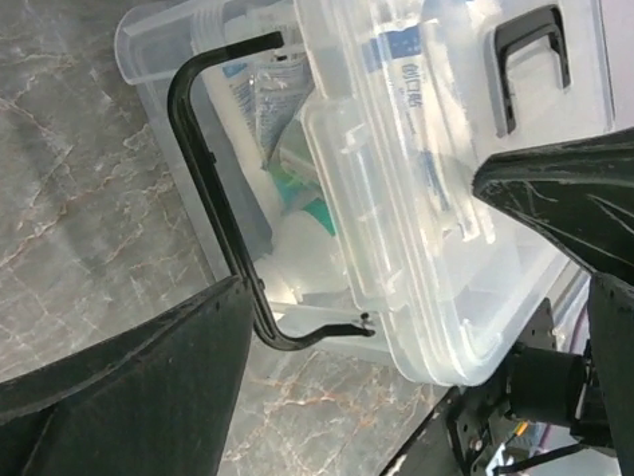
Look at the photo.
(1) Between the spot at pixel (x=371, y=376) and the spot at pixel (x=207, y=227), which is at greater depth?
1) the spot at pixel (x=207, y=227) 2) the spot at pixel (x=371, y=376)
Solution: 2
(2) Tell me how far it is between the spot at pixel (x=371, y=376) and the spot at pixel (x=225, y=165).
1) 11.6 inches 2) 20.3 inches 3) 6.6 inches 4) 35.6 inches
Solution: 3
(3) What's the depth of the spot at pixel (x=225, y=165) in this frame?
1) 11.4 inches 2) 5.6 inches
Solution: 1
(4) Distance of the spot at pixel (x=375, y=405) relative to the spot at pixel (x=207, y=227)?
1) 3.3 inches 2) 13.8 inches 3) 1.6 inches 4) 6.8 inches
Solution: 4
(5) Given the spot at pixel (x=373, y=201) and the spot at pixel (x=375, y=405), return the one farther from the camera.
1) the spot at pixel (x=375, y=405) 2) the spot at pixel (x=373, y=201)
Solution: 1
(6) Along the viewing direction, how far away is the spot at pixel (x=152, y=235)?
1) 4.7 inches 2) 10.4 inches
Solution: 2
